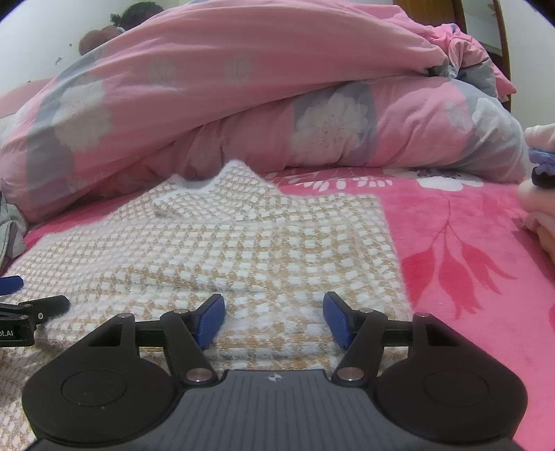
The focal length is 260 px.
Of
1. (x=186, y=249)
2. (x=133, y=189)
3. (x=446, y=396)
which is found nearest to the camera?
(x=446, y=396)

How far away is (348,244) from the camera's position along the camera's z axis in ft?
0.603

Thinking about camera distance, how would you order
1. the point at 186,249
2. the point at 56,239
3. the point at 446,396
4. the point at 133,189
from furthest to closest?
the point at 133,189, the point at 56,239, the point at 186,249, the point at 446,396

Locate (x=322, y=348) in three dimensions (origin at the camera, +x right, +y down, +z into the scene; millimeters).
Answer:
(23, 55, 118)

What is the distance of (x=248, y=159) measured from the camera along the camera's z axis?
1.302 feet

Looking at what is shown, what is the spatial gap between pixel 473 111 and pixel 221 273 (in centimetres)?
49.1

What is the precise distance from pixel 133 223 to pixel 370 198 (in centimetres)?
24.6

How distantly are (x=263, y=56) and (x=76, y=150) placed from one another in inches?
12.68

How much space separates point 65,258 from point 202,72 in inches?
11.11

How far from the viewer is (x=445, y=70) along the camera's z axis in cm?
37.3

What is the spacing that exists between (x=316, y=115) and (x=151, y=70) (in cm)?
24.9

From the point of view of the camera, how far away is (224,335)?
0.125 metres

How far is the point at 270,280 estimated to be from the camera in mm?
160

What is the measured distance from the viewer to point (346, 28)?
10.36 inches

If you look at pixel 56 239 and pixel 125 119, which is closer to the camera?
pixel 56 239

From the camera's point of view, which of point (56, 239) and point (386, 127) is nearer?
point (56, 239)

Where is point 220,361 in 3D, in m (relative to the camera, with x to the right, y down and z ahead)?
(-0.028, 0.063, 0.118)

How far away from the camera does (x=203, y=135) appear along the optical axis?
1.261 ft

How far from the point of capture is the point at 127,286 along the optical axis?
157 millimetres

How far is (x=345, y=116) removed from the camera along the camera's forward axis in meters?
0.354

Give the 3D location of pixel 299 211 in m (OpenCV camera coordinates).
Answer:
(0.022, -0.024, 0.240)

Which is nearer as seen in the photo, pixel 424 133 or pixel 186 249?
pixel 186 249

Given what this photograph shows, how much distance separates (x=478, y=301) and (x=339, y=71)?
353mm
